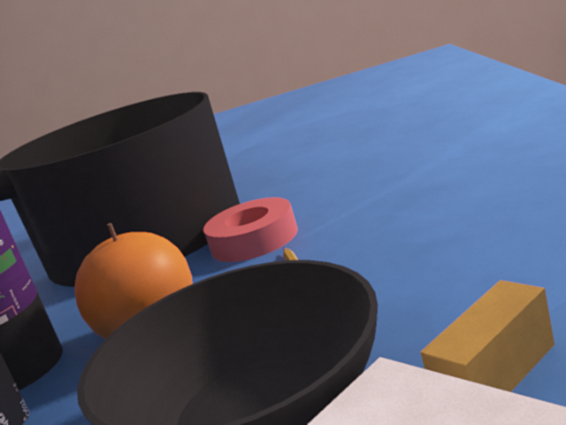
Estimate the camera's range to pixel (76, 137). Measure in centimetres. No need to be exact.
62

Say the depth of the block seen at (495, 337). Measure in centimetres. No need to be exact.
26

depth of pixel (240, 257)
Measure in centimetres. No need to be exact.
47

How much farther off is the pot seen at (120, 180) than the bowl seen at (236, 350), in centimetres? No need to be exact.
13

